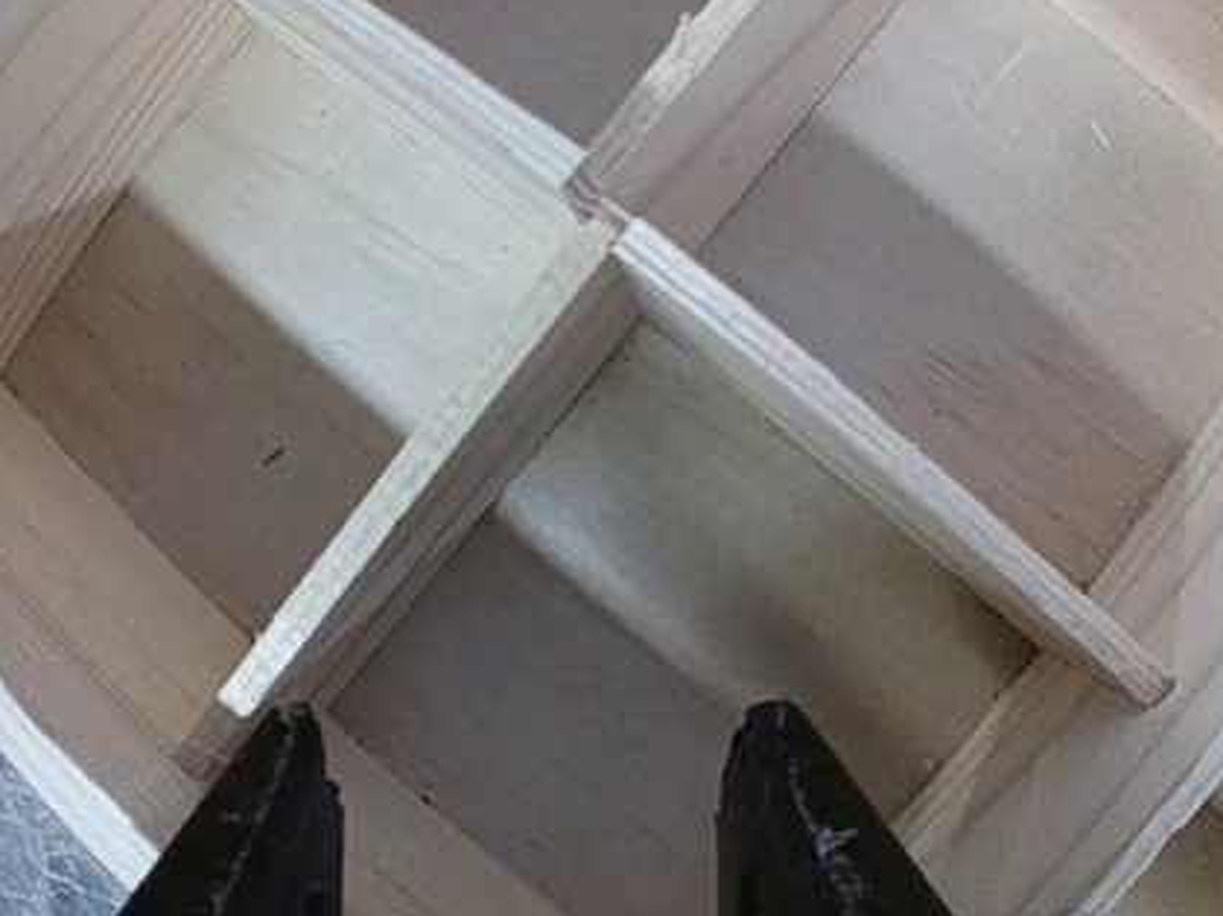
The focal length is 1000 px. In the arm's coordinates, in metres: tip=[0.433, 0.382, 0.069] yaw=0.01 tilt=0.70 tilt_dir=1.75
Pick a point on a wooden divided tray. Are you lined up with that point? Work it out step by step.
Wooden divided tray: at (649, 264)
Going straight down, the gripper lands at: (592, 669)
Offset right in the image ~ 0.008 m
Offset up in the image ~ 0.045 m
Image right, in the arm's axes = (cos(yaw), sin(yaw)) = (cos(0.01), sin(0.01)) = (1.000, 0.010)
Image up, in the arm's axes = (-sin(yaw), cos(yaw)) = (-0.010, 1.000)
Move = offset right * image right + offset up * image up = 0.008 * (1.000, 0.010) + 0.045 * (-0.010, 1.000) = (0.008, 0.045) m
Goal = tip + move = (0.433, 0.382) + (0.008, 0.045) = (0.441, 0.427) m
Distance to move = sqrt(0.008**2 + 0.045**2) = 0.046 m
Lined up (within 0.02 m)? 0.046 >= 0.02, so no
